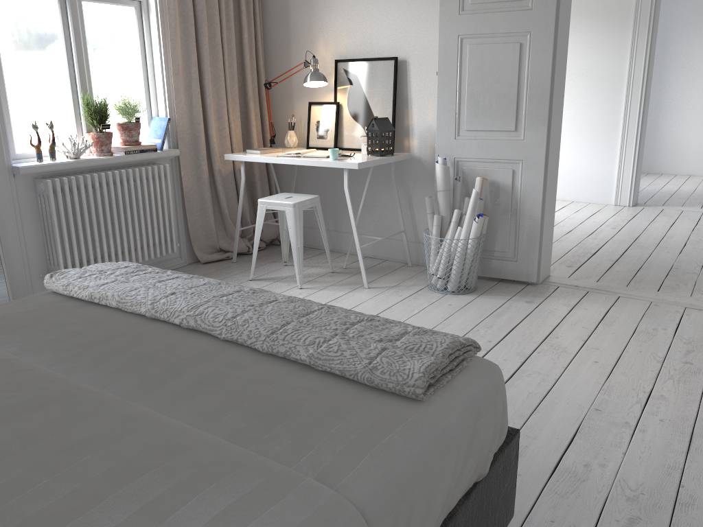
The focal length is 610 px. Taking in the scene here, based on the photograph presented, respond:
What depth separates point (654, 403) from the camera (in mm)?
2358

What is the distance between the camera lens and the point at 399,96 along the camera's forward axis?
4057 millimetres

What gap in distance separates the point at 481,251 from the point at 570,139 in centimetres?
340

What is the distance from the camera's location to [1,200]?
10.6ft

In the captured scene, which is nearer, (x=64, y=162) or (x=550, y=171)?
(x=64, y=162)

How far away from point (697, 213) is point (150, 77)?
5053mm

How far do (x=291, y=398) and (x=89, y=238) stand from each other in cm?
268

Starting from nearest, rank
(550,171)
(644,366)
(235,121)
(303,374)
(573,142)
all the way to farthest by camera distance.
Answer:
(303,374) → (644,366) → (550,171) → (235,121) → (573,142)

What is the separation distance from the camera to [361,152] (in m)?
4.13

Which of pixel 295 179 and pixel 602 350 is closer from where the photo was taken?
pixel 602 350

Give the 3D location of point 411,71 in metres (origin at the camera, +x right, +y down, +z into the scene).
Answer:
(0.39, -1.24, 3.97)

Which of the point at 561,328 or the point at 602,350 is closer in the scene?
the point at 602,350

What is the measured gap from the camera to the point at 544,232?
12.3 feet

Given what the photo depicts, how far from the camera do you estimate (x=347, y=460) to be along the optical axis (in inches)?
44.0

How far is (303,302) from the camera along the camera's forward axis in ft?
5.86

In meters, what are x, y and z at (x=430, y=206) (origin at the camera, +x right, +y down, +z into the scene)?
(0.49, -0.34, 3.76)

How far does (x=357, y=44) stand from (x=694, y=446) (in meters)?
3.16

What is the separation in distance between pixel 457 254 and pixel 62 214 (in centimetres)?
227

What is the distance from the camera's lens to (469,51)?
141 inches

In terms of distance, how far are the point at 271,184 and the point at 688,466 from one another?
3478mm

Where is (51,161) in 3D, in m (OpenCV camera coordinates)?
(-1.69, -0.56, 3.43)

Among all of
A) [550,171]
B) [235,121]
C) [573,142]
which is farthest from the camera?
[573,142]

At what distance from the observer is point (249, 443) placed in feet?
3.81
